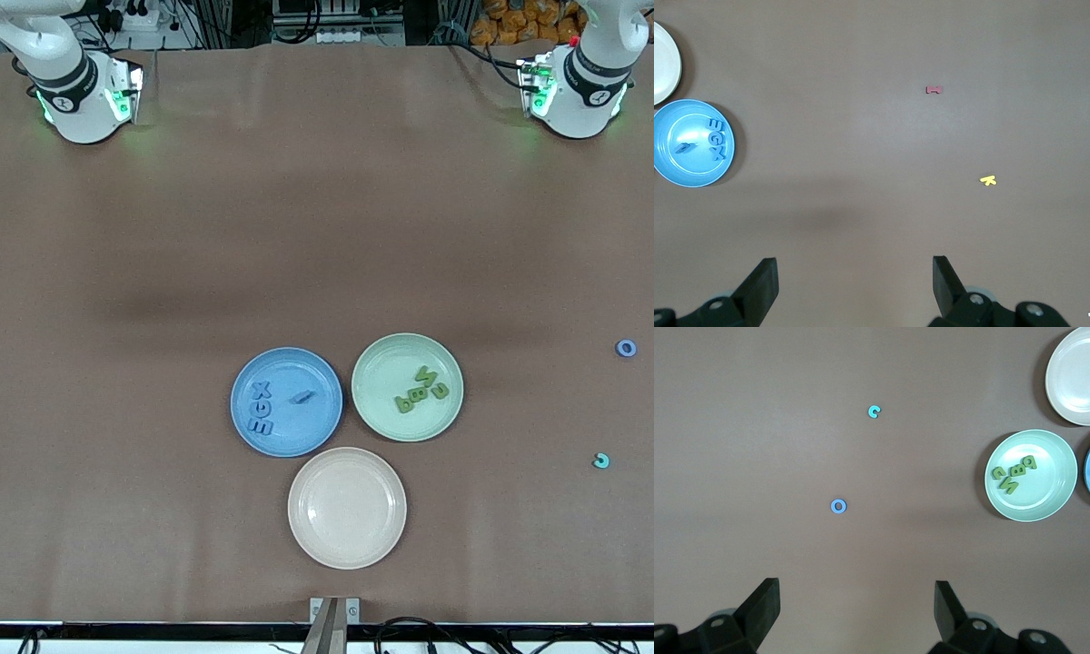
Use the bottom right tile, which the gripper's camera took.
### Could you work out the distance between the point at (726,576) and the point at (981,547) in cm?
60 cm

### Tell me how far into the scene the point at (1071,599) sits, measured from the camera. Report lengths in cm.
63 cm

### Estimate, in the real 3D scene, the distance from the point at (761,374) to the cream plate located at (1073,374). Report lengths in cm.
65 cm

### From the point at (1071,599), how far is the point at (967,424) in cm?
49 cm

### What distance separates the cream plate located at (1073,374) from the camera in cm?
55 cm

